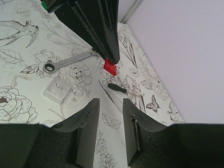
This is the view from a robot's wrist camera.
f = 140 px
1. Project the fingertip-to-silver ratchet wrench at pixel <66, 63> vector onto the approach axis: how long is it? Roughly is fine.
about 240 mm
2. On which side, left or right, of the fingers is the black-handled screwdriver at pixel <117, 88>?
right
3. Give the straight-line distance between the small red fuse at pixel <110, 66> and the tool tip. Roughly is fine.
about 38 mm
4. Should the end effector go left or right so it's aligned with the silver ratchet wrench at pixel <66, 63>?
left
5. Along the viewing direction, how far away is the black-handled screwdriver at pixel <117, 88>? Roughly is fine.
about 483 mm
